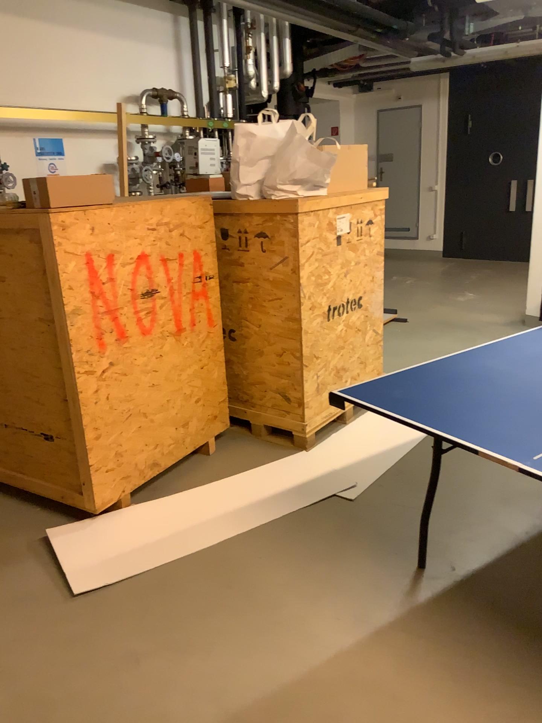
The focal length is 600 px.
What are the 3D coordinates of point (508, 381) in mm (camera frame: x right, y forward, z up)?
(847, 2131, -98)

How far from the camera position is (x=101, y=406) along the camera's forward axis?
263cm

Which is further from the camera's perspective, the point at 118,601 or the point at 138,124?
the point at 138,124

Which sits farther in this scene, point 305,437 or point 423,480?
point 305,437

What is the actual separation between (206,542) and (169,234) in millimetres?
1426

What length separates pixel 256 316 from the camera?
3354 mm

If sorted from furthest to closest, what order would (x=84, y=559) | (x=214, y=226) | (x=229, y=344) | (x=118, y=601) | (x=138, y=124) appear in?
(x=138, y=124), (x=229, y=344), (x=214, y=226), (x=84, y=559), (x=118, y=601)

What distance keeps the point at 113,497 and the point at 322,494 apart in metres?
1.00

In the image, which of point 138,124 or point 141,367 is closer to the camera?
point 141,367

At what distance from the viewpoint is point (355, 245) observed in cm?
352

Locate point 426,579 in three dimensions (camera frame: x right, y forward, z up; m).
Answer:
(0.60, 2.29, -0.86)

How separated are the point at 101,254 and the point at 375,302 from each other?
1908 mm

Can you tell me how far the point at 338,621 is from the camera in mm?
2088

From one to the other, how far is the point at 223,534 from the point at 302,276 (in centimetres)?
137

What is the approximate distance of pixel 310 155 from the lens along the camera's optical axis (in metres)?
3.00

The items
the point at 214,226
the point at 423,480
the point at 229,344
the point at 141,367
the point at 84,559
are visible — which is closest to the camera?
the point at 84,559

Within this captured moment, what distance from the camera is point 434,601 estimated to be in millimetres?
2162

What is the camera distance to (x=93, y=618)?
85.0 inches

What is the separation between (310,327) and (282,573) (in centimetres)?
138

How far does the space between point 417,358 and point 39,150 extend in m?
3.21

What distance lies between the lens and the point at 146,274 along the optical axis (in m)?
2.77

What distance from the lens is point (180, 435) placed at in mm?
3117

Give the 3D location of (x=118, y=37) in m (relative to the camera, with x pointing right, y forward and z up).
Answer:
(-1.18, 4.66, 2.46)
